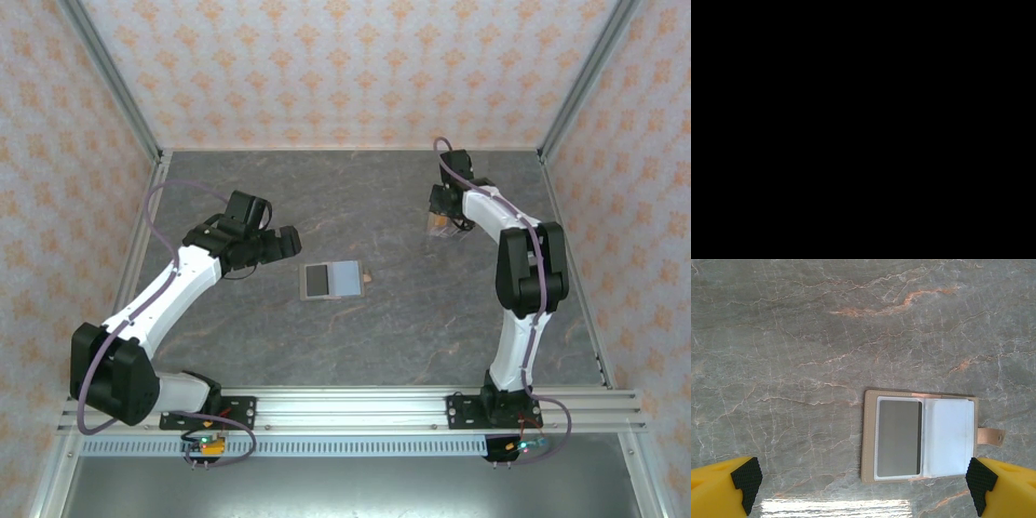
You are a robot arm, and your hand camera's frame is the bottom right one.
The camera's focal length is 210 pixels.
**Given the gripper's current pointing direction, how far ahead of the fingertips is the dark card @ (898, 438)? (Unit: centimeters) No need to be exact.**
13 centimeters forward.

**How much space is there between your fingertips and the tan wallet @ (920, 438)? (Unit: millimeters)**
My estimate: 178 millimeters.

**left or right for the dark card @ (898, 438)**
For the dark card @ (898, 438), it's right.

